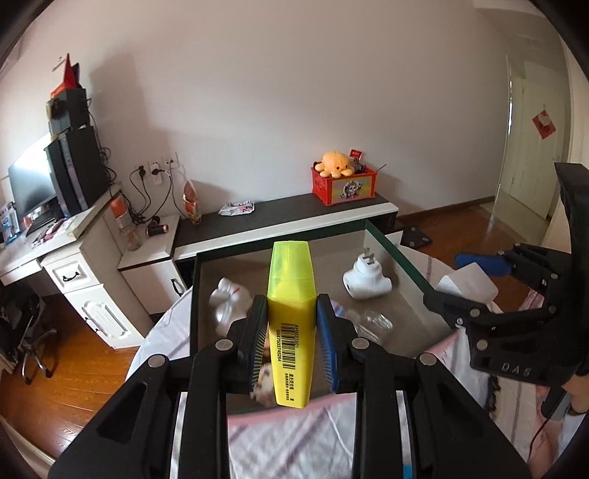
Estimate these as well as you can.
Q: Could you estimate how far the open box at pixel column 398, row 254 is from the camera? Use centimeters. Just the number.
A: 29.2
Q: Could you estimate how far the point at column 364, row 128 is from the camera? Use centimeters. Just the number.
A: 123.0
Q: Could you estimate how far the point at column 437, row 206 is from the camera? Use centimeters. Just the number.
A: 180.2
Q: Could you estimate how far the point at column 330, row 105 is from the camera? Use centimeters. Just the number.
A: 110.6
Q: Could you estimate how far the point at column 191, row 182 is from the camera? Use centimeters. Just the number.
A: 112.2
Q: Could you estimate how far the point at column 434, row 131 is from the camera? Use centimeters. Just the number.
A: 136.1
